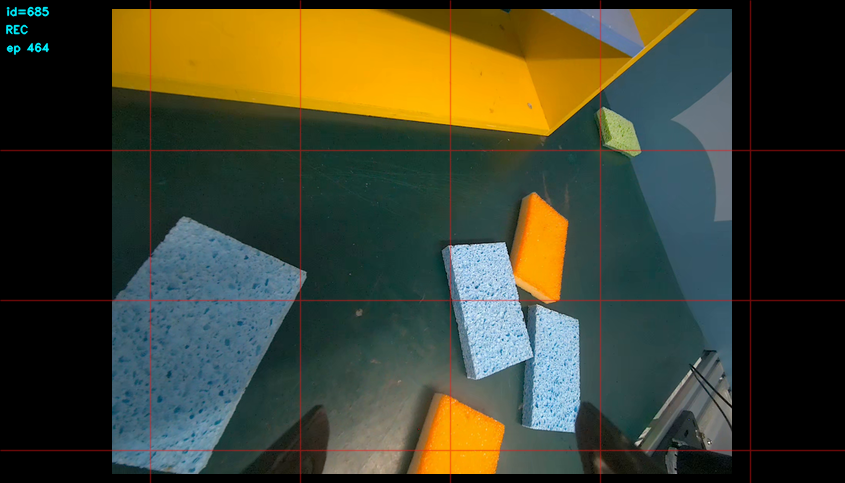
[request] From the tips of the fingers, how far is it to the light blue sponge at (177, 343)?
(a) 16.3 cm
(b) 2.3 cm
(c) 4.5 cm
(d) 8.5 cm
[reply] (a) 16.3 cm
